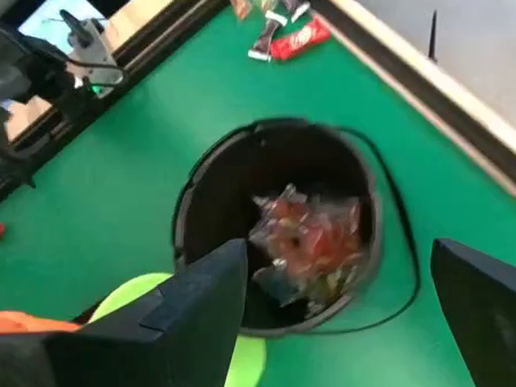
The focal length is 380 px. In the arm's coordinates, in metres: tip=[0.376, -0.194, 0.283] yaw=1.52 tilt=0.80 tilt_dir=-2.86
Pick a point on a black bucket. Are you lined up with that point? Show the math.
Black bucket: pixel (278, 153)
Spot straight below the gripper: (416, 315)
Error right in the picture ≈ -0.105 m
Error up in the picture ≈ 0.144 m
Picture right, in the arm's axes = (cos(yaw), sin(yaw)) = (cos(1.52), sin(1.52)) = (0.051, 0.999)
Picture up, in the arm's axes = (-sin(yaw), cos(yaw)) = (-0.999, 0.051)
Move = error right * picture right + error up * picture up = -0.105 * (0.051, 0.999) + 0.144 * (-0.999, 0.051) = (-0.149, -0.098) m
Target = tip + move = (0.376, -0.194) + (-0.149, -0.098) = (0.227, -0.292) m
Length of the move = sqrt((-0.149)^2 + (-0.098)^2) = 0.178 m
Lined up (within 0.02 m)? 0.178 >= 0.02, so no
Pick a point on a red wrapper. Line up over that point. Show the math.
Red wrapper: pixel (286, 46)
Spot straight below the gripper: (416, 315)
Error right in the picture ≈ -0.131 m
Error up in the picture ≈ 0.344 m
Picture right, in the arm's axes = (cos(yaw), sin(yaw)) = (cos(1.52), sin(1.52)) = (0.051, 0.999)
Picture up, in the arm's axes = (-sin(yaw), cos(yaw)) = (-0.999, 0.051)
Move = error right * picture right + error up * picture up = -0.131 * (0.051, 0.999) + 0.344 * (-0.999, 0.051) = (-0.350, -0.113) m
Target = tip + move = (0.376, -0.194) + (-0.350, -0.113) = (0.026, -0.307) m
Length of the move = sqrt((-0.350)^2 + (-0.113)^2) = 0.368 m
Lined up to begin with (within 0.02 m)? 0.368 >= 0.02, so no
